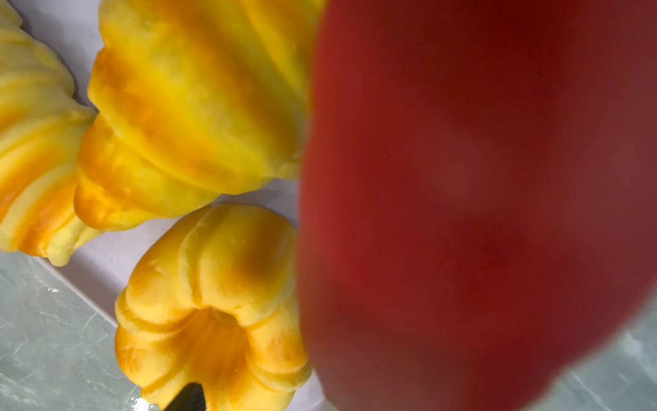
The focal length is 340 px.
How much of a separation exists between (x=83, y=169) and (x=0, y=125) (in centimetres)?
4.1

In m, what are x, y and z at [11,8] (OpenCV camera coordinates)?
(-0.133, -0.077, 0.136)

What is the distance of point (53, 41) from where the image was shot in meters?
0.147

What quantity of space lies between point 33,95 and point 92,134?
41mm

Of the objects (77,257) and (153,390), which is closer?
(153,390)

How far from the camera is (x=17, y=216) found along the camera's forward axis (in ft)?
0.404

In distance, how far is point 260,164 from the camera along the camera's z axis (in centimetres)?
10.6

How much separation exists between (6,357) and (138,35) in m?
0.205

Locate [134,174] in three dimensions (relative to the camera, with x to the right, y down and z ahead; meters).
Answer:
(-0.062, -0.009, 0.105)

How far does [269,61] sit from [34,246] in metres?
0.118

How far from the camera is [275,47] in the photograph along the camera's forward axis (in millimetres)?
104

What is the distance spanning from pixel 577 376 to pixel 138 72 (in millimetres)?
235

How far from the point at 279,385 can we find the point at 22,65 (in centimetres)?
15.1

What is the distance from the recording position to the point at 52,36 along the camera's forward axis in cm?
14.7

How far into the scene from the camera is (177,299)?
0.121 meters

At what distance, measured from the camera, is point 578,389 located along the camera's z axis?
0.182 meters

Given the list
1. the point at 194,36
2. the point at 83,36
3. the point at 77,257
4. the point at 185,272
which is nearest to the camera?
the point at 194,36

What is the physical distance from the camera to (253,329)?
12.3 cm

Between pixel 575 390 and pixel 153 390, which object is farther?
pixel 575 390

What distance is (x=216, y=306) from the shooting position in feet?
0.396

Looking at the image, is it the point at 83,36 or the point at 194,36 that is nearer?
the point at 194,36

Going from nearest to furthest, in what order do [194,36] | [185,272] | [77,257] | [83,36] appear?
[194,36]
[185,272]
[83,36]
[77,257]

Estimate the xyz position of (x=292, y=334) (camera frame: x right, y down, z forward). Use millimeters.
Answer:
(-14, 45, 125)
